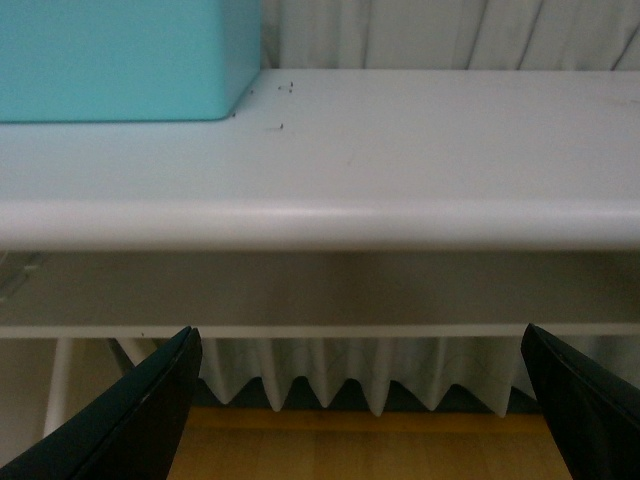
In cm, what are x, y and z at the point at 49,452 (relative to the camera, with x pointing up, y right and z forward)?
(-3.2, -4.2, 6.1)

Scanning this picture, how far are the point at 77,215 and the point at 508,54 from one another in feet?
1.80

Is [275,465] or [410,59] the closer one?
[410,59]

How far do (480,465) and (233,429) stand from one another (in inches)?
20.28

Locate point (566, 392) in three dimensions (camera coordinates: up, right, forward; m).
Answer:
(-0.031, 0.052, 0.083)

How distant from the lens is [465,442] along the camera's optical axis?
0.83 m

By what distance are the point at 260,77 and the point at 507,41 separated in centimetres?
33.0

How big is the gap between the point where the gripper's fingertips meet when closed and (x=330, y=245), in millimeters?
122

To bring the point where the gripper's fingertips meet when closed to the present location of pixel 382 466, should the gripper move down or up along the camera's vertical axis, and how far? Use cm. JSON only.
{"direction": "down", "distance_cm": 42.8}

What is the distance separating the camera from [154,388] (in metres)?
0.08

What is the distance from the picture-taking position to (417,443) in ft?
2.74

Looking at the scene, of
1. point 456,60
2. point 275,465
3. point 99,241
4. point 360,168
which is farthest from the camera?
point 275,465

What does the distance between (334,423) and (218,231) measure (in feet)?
2.50

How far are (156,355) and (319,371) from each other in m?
0.78

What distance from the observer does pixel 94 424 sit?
0.07 m

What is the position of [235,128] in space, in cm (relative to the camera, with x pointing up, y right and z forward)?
(9.6, -6.9, 32.7)

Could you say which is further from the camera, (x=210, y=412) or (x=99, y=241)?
(x=210, y=412)

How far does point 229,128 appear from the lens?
0.33 metres

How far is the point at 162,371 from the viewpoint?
0.262 feet

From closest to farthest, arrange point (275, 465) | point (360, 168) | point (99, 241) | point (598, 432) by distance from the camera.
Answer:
1. point (598, 432)
2. point (99, 241)
3. point (360, 168)
4. point (275, 465)

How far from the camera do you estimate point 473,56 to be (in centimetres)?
52.3

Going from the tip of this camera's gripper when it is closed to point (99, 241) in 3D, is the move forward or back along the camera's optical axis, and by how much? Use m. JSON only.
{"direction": "forward", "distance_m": 0.110}

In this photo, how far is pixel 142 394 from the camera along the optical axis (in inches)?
2.90

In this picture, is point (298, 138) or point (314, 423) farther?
point (314, 423)

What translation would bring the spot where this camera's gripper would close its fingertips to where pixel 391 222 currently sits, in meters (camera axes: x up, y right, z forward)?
(0.034, 0.030, 0.116)

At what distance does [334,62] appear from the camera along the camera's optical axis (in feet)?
1.73
